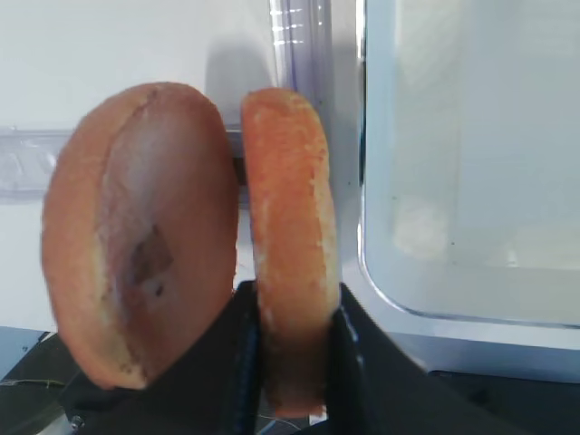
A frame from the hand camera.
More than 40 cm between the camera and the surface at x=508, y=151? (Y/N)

N

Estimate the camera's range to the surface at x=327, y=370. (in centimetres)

The camera is 10.4 cm from the surface at x=327, y=370.

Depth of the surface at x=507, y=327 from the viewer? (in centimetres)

20.3 cm, roughly.

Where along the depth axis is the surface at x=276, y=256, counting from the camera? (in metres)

Maybe 0.090 m.

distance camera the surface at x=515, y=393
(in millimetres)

Approximately 223 mm.

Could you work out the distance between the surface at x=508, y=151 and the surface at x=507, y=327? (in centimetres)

Approximately 8.7 cm.

